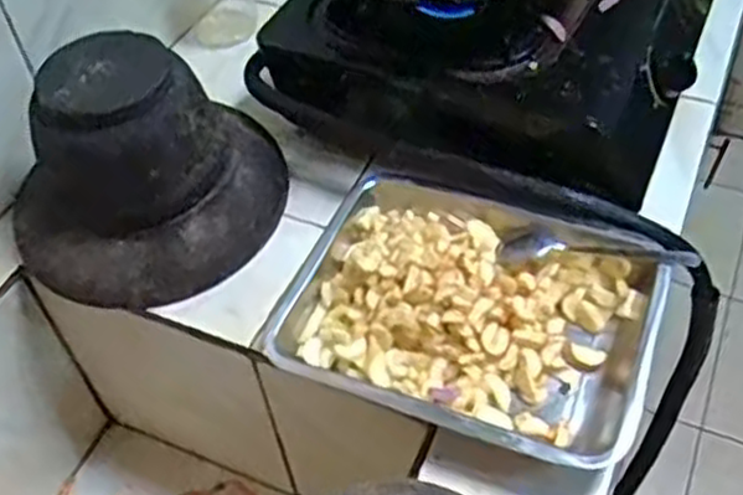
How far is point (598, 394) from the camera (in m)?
0.645
